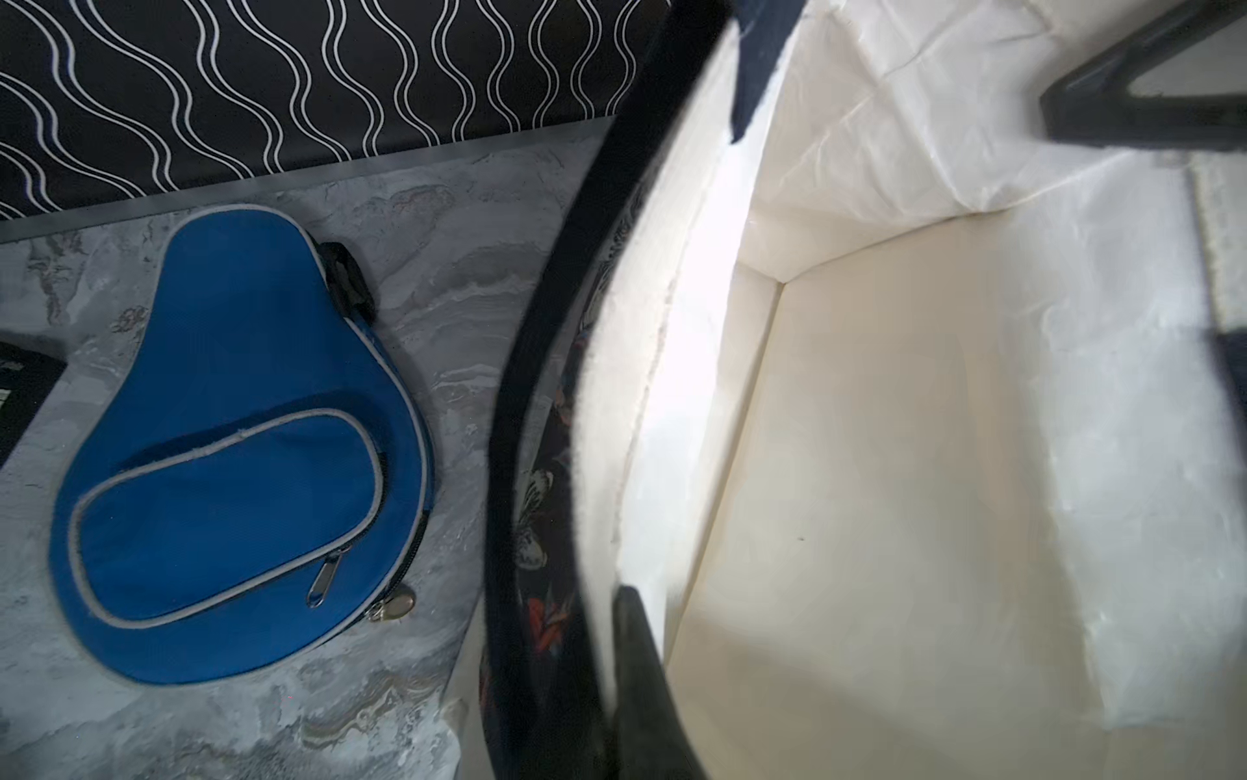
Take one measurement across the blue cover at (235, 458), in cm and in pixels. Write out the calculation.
True size ≈ 19.7 cm
Edges: (110, 403), (417, 539)
Size in pixels = √((417 − 110)² + (539 − 403)²) = 336 px
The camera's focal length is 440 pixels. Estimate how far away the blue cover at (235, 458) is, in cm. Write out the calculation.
Depth = focal length × true size ÷ size in pixels = 440 × 19.7 ÷ 336 = 25.8 cm
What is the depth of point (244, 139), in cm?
36.7
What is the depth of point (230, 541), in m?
0.239
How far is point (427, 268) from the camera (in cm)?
36.2
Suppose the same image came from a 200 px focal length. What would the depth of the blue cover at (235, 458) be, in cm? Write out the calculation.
Depth = focal length × true size ÷ size in pixels = 200 × 19.7 ÷ 336 = 11.7 cm
